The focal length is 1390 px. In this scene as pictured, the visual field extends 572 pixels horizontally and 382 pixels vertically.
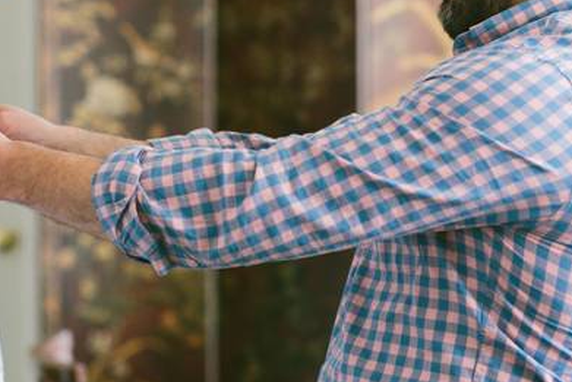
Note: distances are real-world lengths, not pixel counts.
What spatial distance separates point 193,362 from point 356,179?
2.38m

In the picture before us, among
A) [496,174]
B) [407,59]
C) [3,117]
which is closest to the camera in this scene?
[496,174]

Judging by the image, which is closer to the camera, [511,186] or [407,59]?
[511,186]

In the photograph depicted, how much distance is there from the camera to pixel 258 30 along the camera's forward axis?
3425 millimetres

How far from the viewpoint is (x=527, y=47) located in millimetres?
1292

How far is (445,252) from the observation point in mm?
1308

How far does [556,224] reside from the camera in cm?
127

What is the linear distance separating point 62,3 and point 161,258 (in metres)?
2.27

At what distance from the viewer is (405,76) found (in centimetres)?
331

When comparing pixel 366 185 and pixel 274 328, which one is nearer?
pixel 366 185

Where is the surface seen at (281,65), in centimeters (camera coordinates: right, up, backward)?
(-1, 31, -338)

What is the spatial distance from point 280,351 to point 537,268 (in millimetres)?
2179

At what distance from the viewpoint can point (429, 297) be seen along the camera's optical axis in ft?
4.29

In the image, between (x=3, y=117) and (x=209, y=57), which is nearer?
(x=3, y=117)

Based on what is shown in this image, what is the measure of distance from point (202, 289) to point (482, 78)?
2356 millimetres

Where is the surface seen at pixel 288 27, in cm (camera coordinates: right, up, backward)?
(1, 40, -337)

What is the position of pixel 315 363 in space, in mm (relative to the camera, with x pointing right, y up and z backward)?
(71, -416, -3386)

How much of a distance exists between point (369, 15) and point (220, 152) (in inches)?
81.5

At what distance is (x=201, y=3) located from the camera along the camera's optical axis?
353 centimetres

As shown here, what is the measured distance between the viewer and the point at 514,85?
4.08 ft

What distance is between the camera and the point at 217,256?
125 centimetres

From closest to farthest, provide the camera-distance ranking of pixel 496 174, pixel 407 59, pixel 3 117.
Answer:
pixel 496 174 < pixel 3 117 < pixel 407 59

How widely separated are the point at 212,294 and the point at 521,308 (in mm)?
2306
